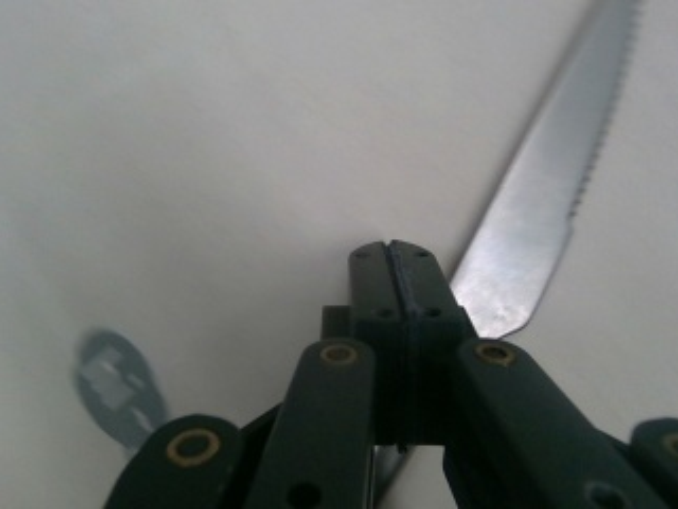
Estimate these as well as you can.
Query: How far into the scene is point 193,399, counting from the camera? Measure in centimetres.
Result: 11.2 cm.
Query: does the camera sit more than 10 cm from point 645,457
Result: No.
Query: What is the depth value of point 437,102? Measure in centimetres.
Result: 11.4 cm.
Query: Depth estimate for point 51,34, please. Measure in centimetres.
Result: 11.8 cm.
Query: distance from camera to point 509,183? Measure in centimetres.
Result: 11.3 cm.
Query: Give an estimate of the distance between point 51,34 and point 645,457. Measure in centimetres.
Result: 15.0 cm.
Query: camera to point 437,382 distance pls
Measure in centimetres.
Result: 7.6 cm.
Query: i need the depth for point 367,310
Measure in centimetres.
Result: 7.7 cm.
